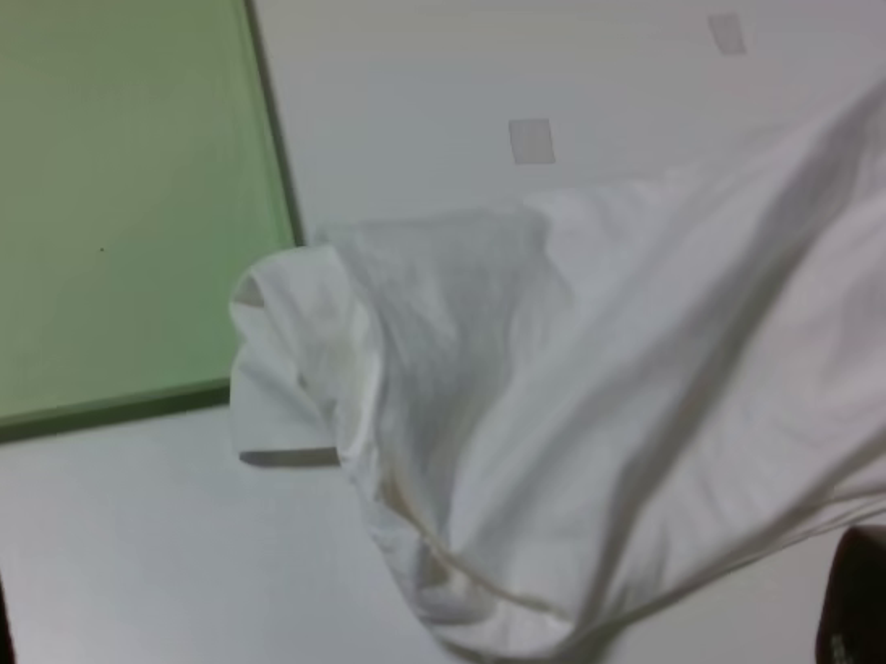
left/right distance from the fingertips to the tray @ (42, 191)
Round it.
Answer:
Left: 12 centimeters.
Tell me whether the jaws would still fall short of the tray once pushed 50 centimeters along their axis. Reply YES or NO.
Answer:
NO.
